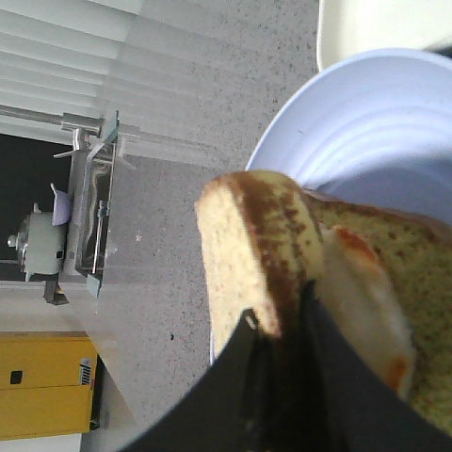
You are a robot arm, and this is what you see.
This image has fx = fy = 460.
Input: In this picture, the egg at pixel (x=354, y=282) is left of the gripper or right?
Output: Right
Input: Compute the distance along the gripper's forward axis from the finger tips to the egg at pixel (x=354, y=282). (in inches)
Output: Around 0.8 inches
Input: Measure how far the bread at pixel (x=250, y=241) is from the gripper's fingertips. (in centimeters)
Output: Around 3.0 centimeters
